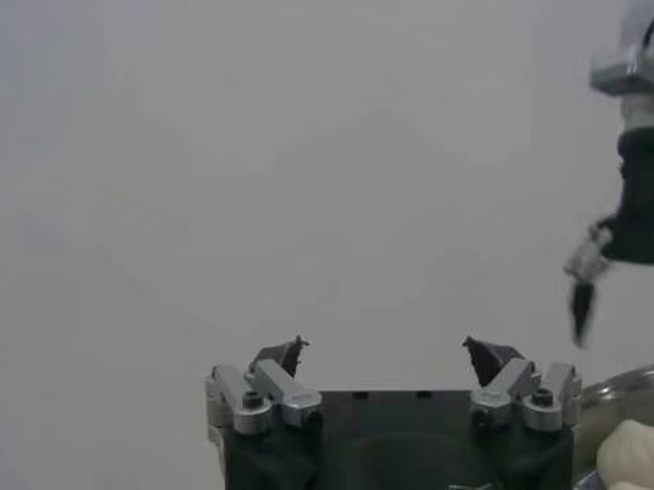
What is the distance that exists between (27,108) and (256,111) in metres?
0.32

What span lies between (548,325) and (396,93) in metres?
0.39

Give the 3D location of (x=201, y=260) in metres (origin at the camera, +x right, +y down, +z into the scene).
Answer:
(-0.176, 0.022, 0.635)

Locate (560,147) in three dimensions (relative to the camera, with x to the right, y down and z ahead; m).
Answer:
(0.341, -0.143, 0.614)

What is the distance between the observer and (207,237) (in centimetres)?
63.5

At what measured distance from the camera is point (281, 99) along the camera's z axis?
63.1 centimetres

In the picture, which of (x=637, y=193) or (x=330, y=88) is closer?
(x=637, y=193)

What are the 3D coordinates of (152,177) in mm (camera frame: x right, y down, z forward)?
(-245, -95, 638)

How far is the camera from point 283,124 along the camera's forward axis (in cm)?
63.1

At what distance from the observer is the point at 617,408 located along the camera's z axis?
1.366ft

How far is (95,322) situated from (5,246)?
0.16 metres

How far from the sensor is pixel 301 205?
0.63 m

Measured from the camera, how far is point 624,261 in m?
0.35

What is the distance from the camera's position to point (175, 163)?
637 millimetres

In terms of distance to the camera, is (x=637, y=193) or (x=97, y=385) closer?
(x=637, y=193)

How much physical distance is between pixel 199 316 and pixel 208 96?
0.31 metres

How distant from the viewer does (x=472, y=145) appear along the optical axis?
0.62 metres

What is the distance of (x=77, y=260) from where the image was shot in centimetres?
64.7

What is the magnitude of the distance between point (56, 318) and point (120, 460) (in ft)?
0.71

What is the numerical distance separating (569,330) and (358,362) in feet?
0.97
